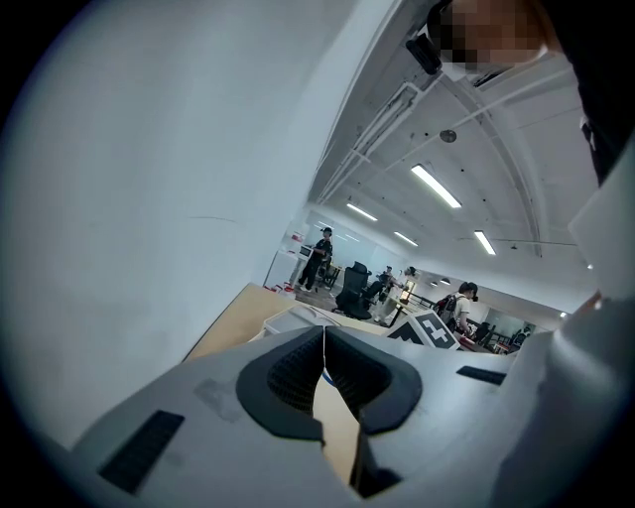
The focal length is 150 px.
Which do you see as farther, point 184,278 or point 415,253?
point 415,253

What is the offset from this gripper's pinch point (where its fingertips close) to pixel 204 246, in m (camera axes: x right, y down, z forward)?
(-0.202, -0.064, 0.105)

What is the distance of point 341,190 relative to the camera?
4922mm

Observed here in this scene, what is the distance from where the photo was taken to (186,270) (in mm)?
178

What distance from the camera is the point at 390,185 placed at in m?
3.759

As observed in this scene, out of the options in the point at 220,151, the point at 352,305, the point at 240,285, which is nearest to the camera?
the point at 220,151

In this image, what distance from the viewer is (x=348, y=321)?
82.8 cm

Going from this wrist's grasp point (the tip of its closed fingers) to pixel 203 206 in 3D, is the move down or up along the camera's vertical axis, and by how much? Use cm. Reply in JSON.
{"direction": "up", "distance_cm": 11.7}

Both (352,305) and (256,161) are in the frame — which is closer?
(256,161)

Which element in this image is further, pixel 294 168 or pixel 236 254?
pixel 294 168

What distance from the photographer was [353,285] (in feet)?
7.967

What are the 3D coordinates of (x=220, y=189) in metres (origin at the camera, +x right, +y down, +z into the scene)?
(-0.152, -0.098, 0.193)

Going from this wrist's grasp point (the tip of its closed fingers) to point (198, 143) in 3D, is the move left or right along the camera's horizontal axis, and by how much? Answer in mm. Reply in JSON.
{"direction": "left", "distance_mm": 133}

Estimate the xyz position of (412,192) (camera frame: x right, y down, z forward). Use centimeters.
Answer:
(251.2, -165.6, 357.2)

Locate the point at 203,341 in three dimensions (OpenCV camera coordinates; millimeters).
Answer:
(-288, 219, 281)

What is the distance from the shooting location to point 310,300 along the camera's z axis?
301.2 cm

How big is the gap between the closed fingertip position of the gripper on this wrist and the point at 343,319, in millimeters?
811

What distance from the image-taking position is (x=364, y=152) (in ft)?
6.626

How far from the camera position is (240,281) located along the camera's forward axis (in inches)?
22.26

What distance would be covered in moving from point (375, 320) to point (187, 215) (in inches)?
153.93

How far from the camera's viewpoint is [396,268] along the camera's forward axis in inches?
200.73

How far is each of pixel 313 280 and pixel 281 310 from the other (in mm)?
3011

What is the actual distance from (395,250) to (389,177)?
105.66 inches

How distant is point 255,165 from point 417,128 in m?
2.941

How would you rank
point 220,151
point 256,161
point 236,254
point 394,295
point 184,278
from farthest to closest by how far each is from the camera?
1. point 394,295
2. point 236,254
3. point 256,161
4. point 184,278
5. point 220,151

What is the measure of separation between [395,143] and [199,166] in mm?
3377

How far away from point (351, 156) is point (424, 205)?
3.024 metres
